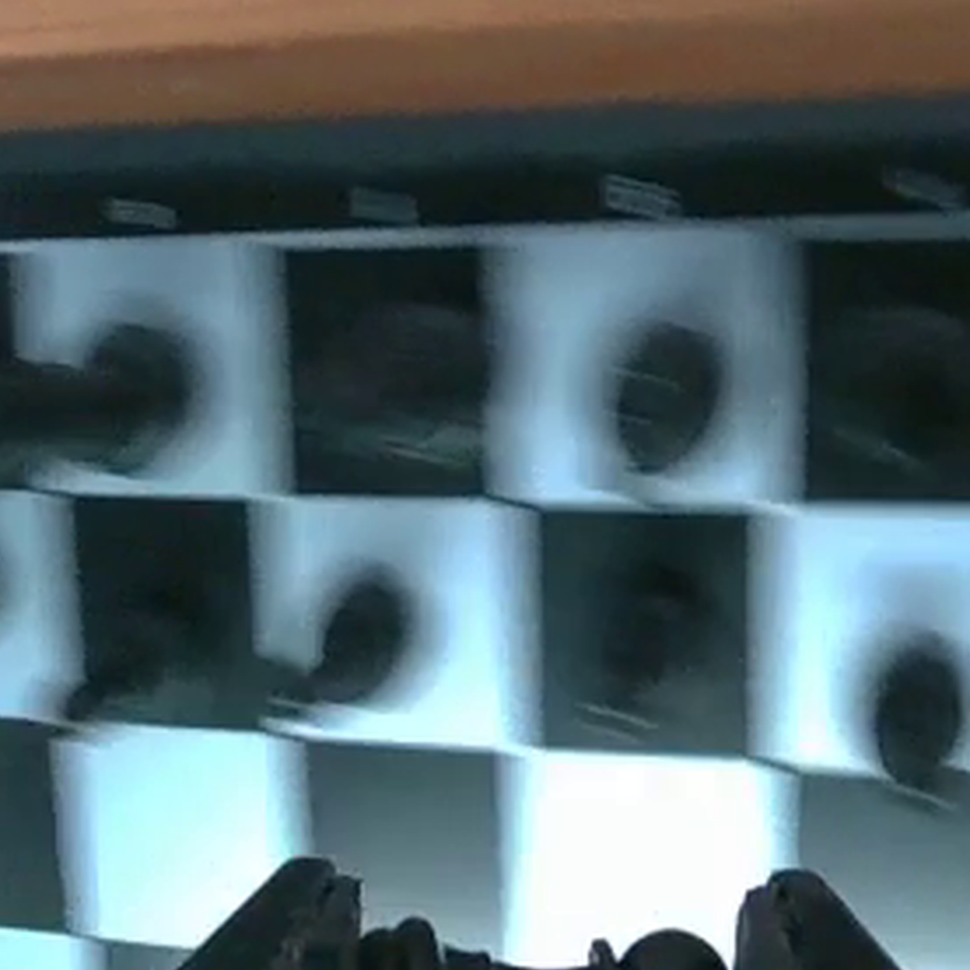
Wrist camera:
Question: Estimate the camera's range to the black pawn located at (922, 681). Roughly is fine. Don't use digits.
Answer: Sixteen centimetres

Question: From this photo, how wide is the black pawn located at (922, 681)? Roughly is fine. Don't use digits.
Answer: One centimetre

